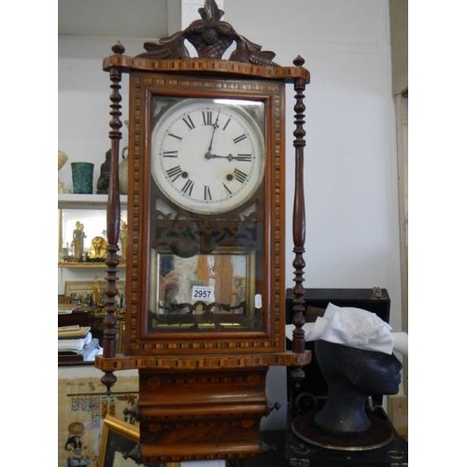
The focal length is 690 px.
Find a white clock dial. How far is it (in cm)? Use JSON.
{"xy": [207, 155], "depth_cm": 125.5}
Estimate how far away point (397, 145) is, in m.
2.036
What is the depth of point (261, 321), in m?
1.244
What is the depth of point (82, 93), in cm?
224.1
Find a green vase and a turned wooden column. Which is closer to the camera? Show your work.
Green vase: pixel (82, 177), depth ≈ 206.1 cm
Turned wooden column: pixel (112, 219), depth ≈ 122.2 cm
Depths: 122.2 < 206.1
Answer: turned wooden column
